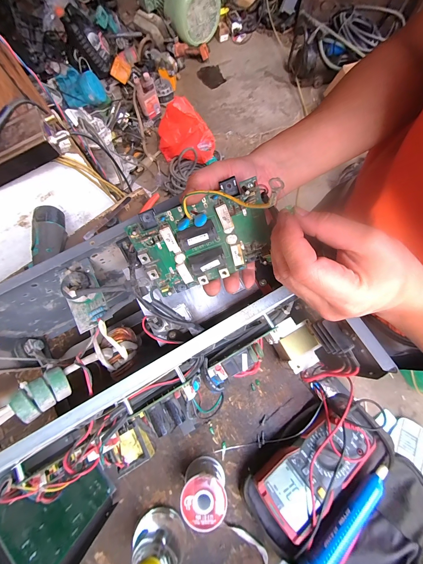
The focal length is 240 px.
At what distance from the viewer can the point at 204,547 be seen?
0.36 meters

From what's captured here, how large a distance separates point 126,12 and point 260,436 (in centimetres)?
292.9

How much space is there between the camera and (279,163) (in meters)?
0.26

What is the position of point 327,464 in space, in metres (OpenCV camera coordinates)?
(0.173, 0.271, 0.360)

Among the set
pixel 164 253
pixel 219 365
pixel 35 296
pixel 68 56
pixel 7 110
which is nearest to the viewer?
pixel 164 253

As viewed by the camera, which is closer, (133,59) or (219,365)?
(219,365)

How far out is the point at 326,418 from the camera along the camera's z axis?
1.247ft

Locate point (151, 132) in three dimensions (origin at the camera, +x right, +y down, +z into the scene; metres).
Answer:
(-0.385, -0.962, 1.550)

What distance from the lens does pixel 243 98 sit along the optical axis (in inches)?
63.16

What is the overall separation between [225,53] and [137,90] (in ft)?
2.60

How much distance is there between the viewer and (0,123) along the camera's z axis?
39.8 cm

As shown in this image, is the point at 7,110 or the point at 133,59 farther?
the point at 133,59

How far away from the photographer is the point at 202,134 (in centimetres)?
129.2

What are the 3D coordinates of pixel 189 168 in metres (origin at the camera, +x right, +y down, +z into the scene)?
(-0.131, -0.668, 1.416)

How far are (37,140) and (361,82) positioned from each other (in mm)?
456

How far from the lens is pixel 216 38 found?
5.656 ft

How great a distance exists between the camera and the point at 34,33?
1242 mm

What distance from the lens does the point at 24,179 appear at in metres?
0.44

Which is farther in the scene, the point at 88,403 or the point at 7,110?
the point at 7,110

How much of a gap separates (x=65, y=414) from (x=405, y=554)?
1.594 ft

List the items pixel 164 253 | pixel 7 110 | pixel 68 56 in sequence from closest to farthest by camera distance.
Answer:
pixel 164 253
pixel 7 110
pixel 68 56

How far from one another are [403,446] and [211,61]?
2.51 metres

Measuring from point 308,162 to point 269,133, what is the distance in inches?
59.40
